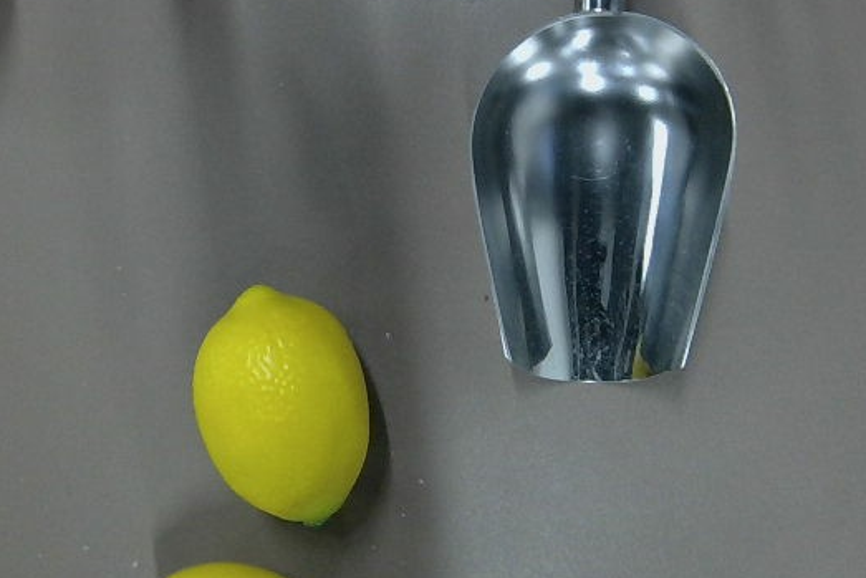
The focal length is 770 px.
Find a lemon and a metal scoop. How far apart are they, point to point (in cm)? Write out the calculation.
Lemon: at (279, 383), depth ~ 27.5 cm
Metal scoop: at (603, 126), depth ~ 28.3 cm
Gap across the image ~ 15.1 cm
Depth gap = 28.3 - 27.5 = 0.8 cm
Total distance = sqrt(gap across the image**2 + depth gap**2) = sqrt(15.1**2 + 0.8**2) = 15.1 cm
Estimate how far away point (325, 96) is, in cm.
33.8
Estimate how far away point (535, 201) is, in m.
0.294
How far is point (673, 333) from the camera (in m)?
0.300
